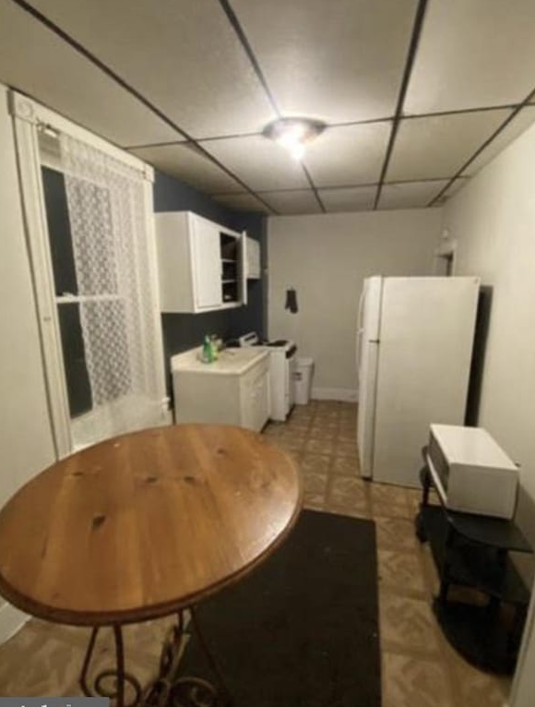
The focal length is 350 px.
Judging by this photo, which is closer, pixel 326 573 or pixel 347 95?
pixel 347 95

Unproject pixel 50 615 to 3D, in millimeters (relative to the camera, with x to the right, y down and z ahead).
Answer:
(-422, 508, 711)

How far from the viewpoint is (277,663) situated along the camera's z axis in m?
1.49

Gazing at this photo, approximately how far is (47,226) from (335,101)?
1480 mm

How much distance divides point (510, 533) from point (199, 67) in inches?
89.2

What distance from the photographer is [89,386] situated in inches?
81.9

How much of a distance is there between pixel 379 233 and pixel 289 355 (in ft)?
5.97

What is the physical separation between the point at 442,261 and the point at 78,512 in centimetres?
406

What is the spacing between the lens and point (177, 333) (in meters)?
3.06

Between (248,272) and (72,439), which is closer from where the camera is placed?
(72,439)

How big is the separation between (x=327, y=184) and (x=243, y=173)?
76 centimetres

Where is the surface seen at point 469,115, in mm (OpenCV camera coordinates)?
(1004, -1177, 1707)

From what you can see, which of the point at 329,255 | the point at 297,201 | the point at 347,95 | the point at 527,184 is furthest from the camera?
the point at 329,255

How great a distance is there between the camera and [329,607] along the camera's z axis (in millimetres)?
1741

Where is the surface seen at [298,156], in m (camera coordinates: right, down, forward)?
(0.19, -1.21, 2.15)

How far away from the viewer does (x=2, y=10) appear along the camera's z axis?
108cm

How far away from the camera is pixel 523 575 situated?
1.68 metres

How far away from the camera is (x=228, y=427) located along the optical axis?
156cm

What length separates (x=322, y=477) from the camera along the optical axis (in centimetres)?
288

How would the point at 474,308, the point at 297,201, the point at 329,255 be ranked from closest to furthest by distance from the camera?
the point at 474,308 < the point at 297,201 < the point at 329,255

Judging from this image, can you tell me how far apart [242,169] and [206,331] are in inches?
63.2

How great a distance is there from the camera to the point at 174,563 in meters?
0.82

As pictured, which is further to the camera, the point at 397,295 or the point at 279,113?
the point at 397,295
